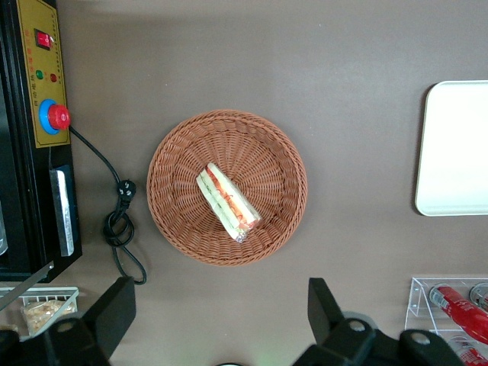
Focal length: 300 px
1. What's the depth to the reddish-brown wicker basket? Reply in plain English.
It's about 56.1 centimetres away.
2. Verify: width of the reddish-brown wicker basket > 20 centimetres?
yep
